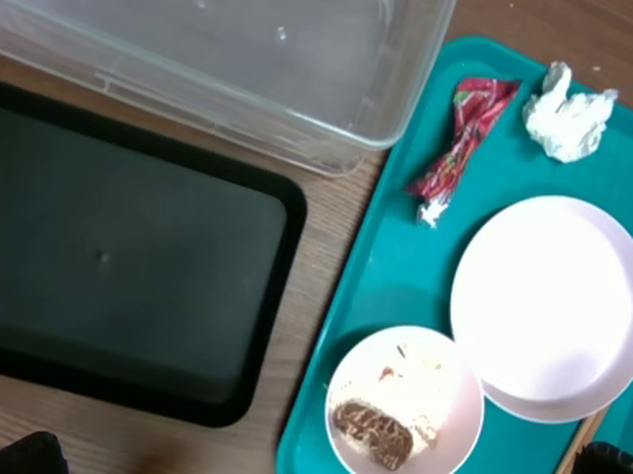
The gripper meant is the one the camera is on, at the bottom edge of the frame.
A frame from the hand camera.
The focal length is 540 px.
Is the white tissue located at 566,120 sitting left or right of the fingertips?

right

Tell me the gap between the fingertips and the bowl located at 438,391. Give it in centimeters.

approx. 33.7 centimeters

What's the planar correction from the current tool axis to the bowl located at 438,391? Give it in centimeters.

9.2 centimeters to the right / 19.1 centimeters down

